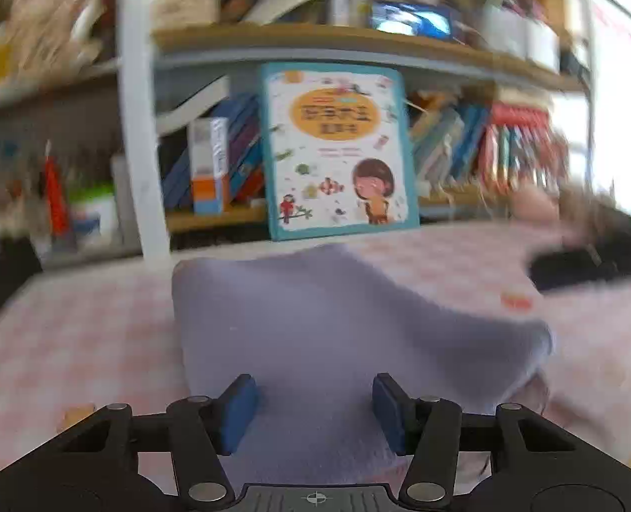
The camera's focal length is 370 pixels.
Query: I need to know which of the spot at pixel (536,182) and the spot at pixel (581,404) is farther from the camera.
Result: The spot at pixel (536,182), by depth.
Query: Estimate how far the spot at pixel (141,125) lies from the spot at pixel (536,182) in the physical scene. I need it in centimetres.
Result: The distance is about 68.4 centimeters.
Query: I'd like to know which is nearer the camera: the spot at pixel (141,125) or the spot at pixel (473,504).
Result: The spot at pixel (473,504) is the nearer one.
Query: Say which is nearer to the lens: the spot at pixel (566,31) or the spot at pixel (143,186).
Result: It's the spot at pixel (143,186).
